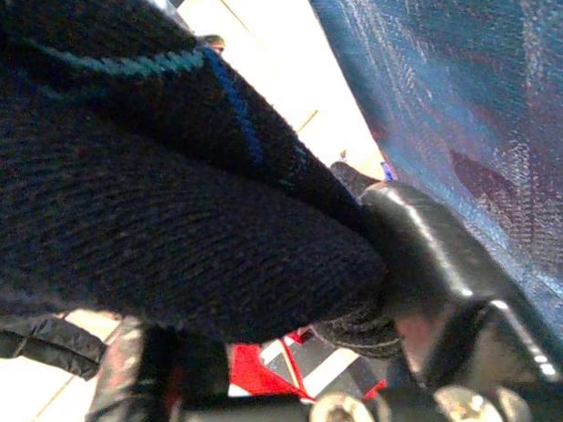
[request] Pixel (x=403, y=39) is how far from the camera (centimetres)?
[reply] 18.9 cm
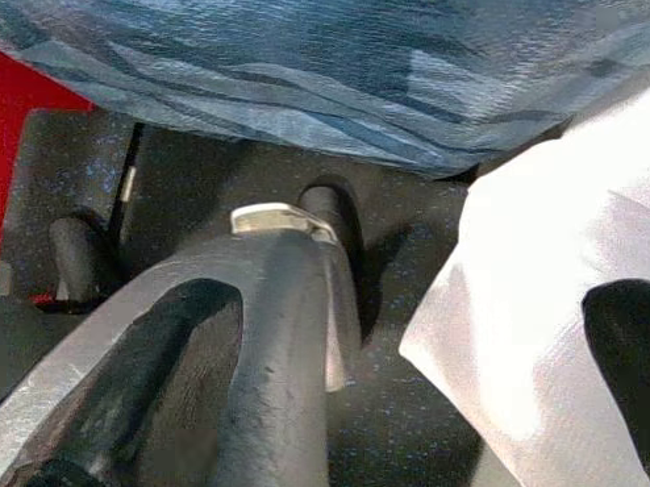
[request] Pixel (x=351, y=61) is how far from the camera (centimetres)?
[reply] 18.1 cm
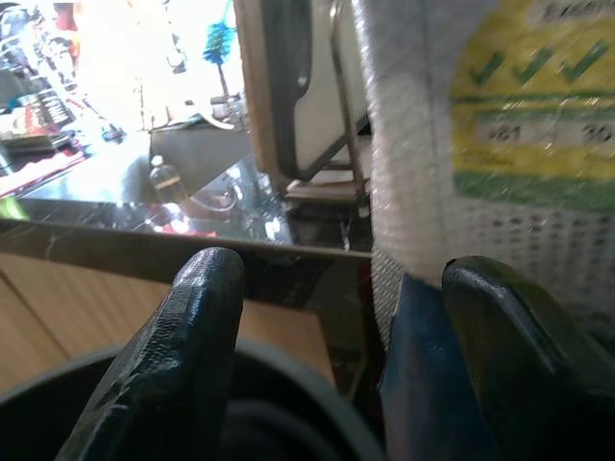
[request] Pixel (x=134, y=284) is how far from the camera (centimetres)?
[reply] 71.3 cm
